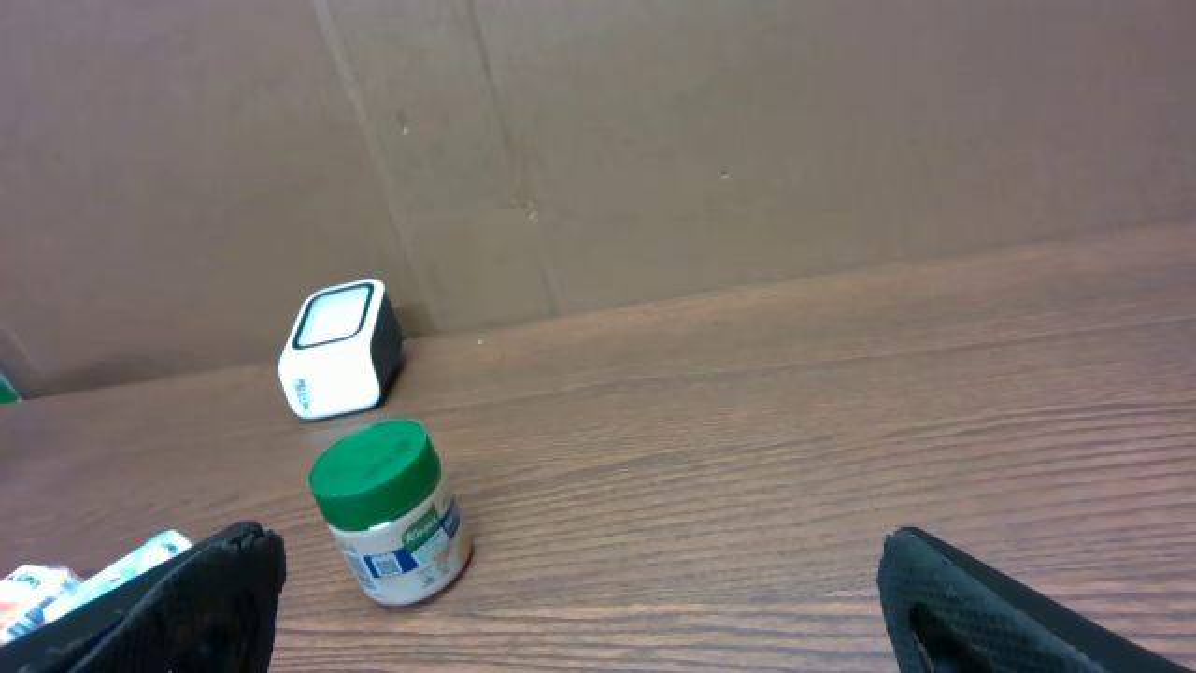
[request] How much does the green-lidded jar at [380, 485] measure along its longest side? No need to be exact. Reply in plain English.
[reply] That's around 4 inches.
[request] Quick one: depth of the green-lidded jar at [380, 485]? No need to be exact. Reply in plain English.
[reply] Close to 12 inches.
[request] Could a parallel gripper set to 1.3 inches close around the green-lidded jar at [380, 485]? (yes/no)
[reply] no
